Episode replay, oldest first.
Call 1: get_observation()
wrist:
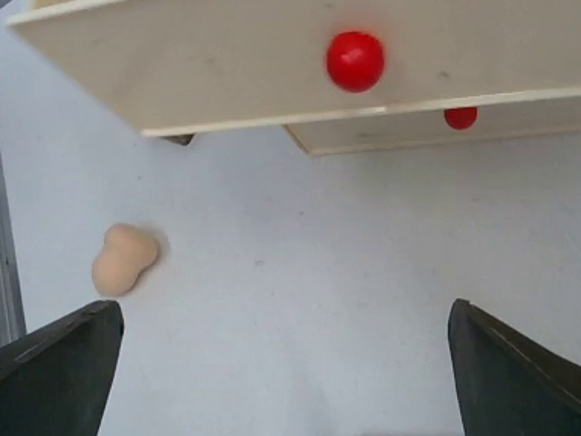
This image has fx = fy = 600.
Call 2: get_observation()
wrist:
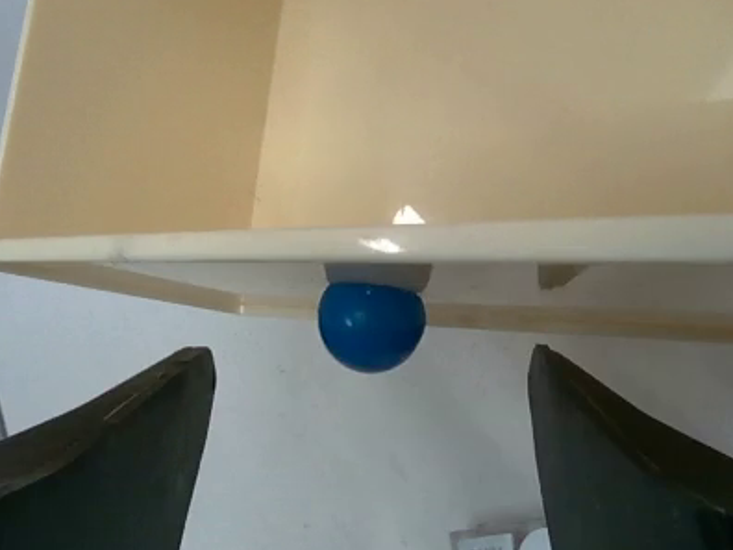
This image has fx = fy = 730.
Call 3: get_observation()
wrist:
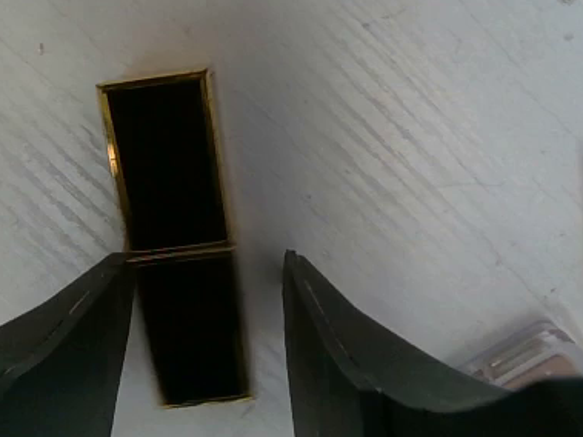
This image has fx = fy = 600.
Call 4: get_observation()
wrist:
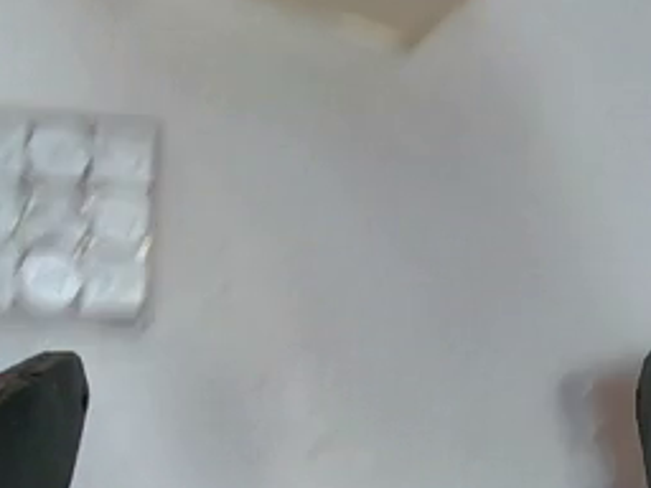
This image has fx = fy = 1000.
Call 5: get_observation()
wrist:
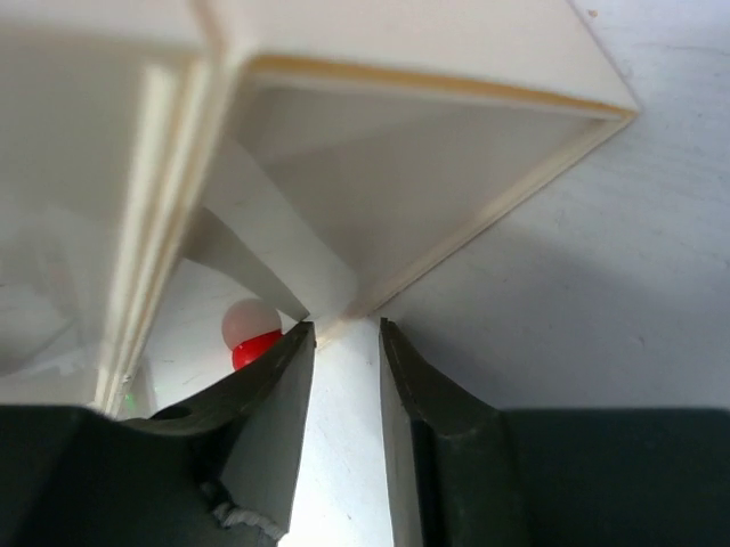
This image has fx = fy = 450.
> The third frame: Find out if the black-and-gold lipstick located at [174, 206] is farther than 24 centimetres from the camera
No.
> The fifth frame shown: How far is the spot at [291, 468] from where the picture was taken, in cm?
Approximately 10.0 centimetres.
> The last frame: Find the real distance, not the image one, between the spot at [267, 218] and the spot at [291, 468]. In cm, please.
Approximately 5.9 centimetres.
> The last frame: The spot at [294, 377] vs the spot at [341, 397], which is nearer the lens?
The spot at [294, 377].
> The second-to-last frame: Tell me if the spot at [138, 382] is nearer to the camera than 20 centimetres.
No.
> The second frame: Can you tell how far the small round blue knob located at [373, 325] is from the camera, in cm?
Approximately 12.2 centimetres.
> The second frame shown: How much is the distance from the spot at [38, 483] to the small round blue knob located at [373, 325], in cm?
Approximately 5.7 centimetres.
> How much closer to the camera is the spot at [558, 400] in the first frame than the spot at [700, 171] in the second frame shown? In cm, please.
4.4 centimetres.
